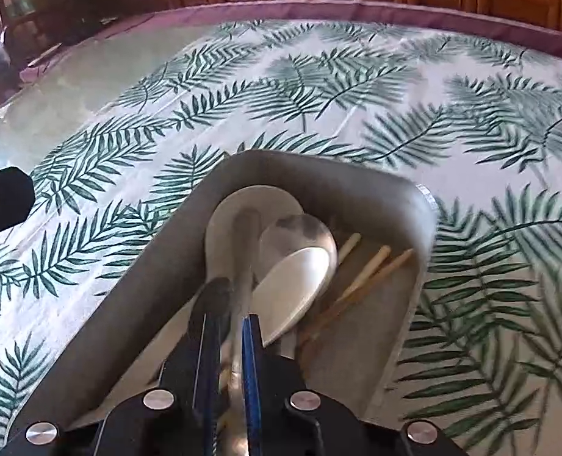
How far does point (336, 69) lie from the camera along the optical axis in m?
0.387

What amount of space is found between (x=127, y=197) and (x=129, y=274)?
0.470ft

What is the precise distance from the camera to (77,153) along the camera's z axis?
1.152 ft

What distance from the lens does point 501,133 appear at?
0.911ft

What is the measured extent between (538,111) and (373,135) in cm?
18.7

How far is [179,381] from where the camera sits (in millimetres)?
85

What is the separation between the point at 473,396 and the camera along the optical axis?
0.488 ft

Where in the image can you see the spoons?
(292, 275)

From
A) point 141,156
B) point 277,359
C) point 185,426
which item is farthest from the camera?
point 141,156

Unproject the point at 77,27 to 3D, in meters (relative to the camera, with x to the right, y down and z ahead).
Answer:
(-0.873, -0.913, 1.320)

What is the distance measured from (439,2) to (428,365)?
109.6 centimetres

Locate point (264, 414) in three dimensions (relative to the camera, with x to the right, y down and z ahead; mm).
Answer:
(-3, 41, 76)

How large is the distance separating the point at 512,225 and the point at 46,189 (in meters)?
0.399

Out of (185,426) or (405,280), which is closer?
(185,426)

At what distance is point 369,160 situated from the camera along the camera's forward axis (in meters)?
0.273

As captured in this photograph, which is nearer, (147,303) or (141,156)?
(147,303)

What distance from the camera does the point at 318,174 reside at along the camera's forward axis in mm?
200

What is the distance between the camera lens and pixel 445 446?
2.53 inches

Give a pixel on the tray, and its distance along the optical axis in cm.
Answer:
(323, 164), 19.6 cm
